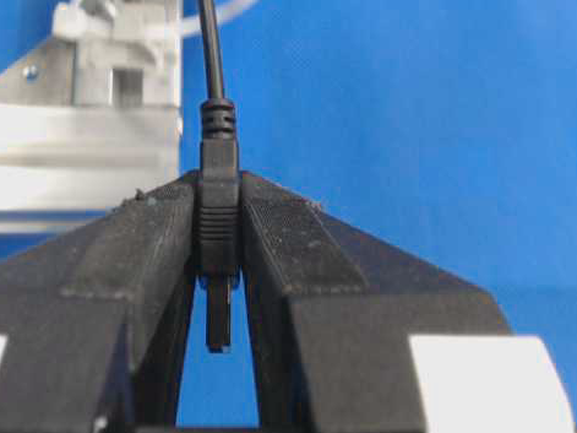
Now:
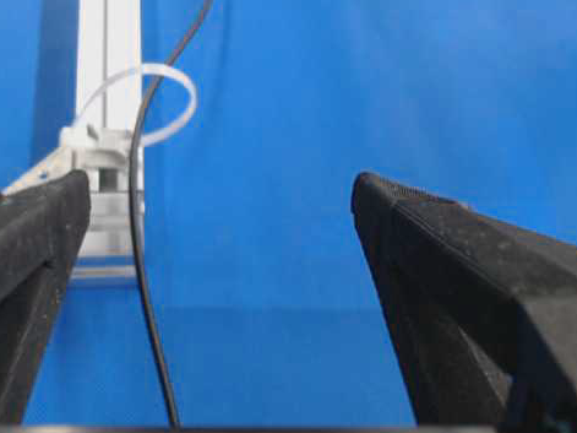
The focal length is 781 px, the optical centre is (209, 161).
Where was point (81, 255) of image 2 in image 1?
[84, 209]
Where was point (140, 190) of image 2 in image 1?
[176, 105]
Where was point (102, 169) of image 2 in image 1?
[118, 70]
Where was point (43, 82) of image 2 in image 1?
out of view
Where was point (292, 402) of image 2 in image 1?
hidden
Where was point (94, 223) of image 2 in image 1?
[106, 157]
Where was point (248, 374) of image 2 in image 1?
hidden
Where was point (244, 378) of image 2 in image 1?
hidden
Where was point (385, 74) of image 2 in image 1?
out of view
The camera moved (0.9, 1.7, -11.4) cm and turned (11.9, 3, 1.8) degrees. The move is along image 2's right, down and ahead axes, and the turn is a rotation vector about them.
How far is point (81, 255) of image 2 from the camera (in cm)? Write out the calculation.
Same point in image 1: (84, 209)
Lens distortion: small
With the camera's turn undone = (84, 209) rotated by (-11.9, -3, -1.8) degrees = (40, 383)
Shift in y = 383 - 255 = 128 px
Pixels from centre = 383 - 161 = 222 px
Depth = (focal length * move down - pixels from centre * move ahead) / shift = (781 * 1.7 - 222 * (-11.4)) / 128 = (1327.7 - (-2530.8)) / 128 = 3858.5 / 128 = 30.1 cm
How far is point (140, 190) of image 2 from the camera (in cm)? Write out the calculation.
Same point in image 1: (176, 105)
Lens distortion: small
With the camera's turn undone = (176, 105) rotated by (-11.9, -3, -1.8) degrees = (135, 270)
Shift in y = 270 - 190 = 80 px
Pixels from centre = 270 - 161 = 109 px
Depth = (focal length * move down - pixels from centre * move ahead) / shift = (781 * 1.7 - 109 * (-11.4)) / 80 = (1327.7 - (-1242.6)) / 80 = 2570.3 / 80 = 32.1 cm
